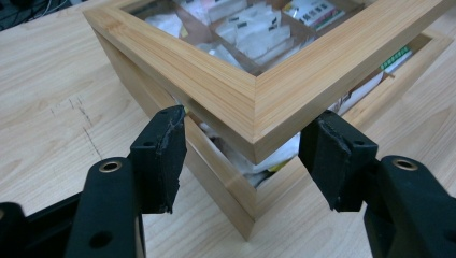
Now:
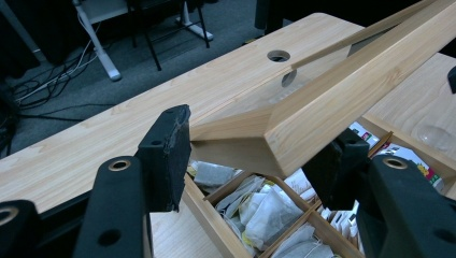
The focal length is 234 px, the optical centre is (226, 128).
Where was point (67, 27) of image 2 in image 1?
out of view
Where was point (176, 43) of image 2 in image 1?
out of view
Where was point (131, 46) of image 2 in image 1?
out of view
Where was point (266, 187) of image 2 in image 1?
[211, 53]
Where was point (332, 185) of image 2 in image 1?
on the gripper
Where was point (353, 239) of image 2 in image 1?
hidden
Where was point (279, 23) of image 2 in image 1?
out of view
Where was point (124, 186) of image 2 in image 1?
on the gripper
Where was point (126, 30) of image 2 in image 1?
out of view
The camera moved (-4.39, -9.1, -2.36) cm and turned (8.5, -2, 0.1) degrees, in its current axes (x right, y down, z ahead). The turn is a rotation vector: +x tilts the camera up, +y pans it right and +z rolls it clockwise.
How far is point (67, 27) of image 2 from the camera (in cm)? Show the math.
Same point in image 1: out of view, so can't triangulate
Depth by eye: about 180.4 cm
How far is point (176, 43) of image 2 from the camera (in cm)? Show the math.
Same point in image 1: out of view, so can't triangulate
Depth by eye: about 190.6 cm
